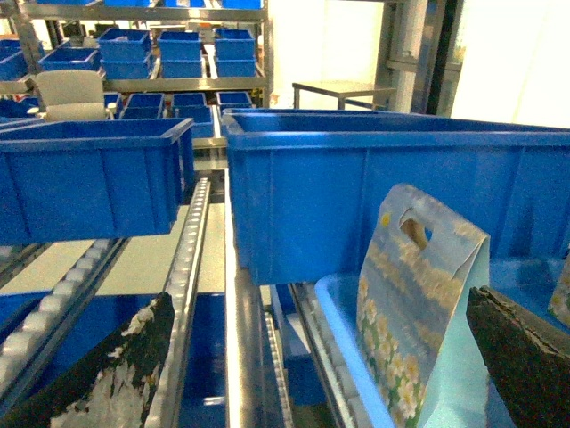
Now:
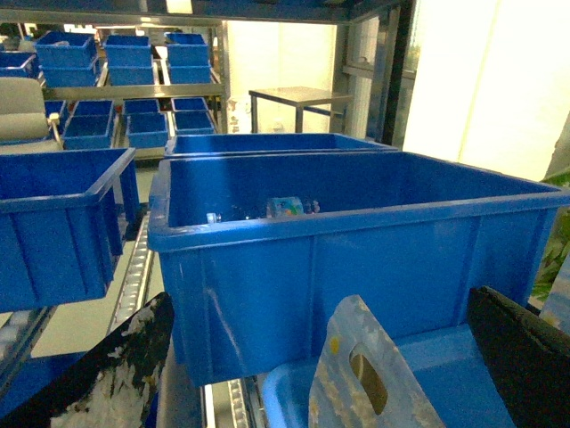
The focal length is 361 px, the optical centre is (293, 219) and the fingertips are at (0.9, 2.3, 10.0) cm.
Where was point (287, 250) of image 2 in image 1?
[342, 160]
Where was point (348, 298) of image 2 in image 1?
[398, 185]
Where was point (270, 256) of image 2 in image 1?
[328, 164]
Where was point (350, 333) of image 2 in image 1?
[400, 205]
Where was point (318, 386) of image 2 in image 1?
[368, 264]
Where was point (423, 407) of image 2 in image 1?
[463, 225]
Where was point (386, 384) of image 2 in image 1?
[431, 227]
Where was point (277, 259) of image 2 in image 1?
[334, 169]
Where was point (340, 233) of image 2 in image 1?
[390, 149]
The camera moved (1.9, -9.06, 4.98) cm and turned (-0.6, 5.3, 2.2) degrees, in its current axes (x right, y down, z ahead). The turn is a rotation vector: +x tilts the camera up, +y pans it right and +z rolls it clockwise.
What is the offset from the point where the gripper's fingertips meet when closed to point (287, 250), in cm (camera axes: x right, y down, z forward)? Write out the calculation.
In image 1: (342, 160)
Lens distortion: small
Corrected for the turn = (342, 160) rotated by (0.6, -5.3, -2.2) degrees = (306, 155)
Parallax in y = 155 - 250 = -95 px
Pixels from centre = 155 - 219 = -64 px
Depth = (focal length * move down - pixels from centre * move ahead) / parallax = (361 * (-9.06) - (-64) * 4.98) / (-95) = (-3270.66 - (-318.72)) / (-95) = -2951.94 / (-95) = 31.1 cm
Right of the camera = (x - centre x) * depth / focal length = (287 - 293) * 31.1 / 361 = -0.5 cm
Down from the camera = (y - centre y) * depth / focal length = (250 - 219) * 31.1 / 361 = 2.7 cm
Offset = (right, down, depth) - fingertips = (-0.5, 2.7, 31.1) - (0.9, 2.3, 10.0) = (-1.4, 0.4, 21.1) cm
If I closed now, would that point be between the fingertips? no
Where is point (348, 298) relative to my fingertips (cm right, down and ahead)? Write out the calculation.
In image 1: (398, 185)
Lens distortion: small
Corrected for the turn = (398, 185) rotated by (0.6, -5.3, -2.2) degrees = (361, 179)
Parallax in y = 179 - 298 = -119 px
Pixels from centre = 179 - 219 = -40 px
Depth = (focal length * move down - pixels from centre * move ahead) / parallax = (361 * (-9.06) - (-40) * 4.98) / (-119) = (-3270.66 - (-199.2)) / (-119) = -3071.46 / (-119) = 25.8 cm
Right of the camera = (x - centre x) * depth / focal length = (348 - 293) * 25.8 / 361 = 3.9 cm
Down from the camera = (y - centre y) * depth / focal length = (298 - 219) * 25.8 / 361 = 5.6 cm
Offset = (right, down, depth) - fingertips = (3.9, 5.6, 25.8) - (0.9, 2.3, 10.0) = (3.0, 3.3, 15.8) cm
If I closed now, would that point be between the fingertips? no
